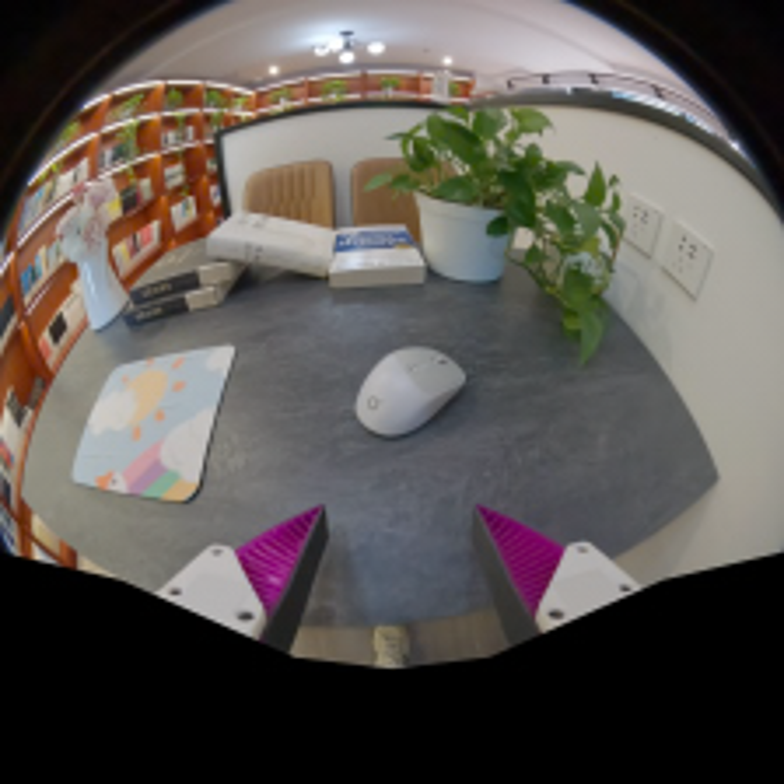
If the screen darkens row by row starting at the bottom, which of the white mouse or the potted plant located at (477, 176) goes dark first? The white mouse
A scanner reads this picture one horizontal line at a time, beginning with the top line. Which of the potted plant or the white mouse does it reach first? The potted plant
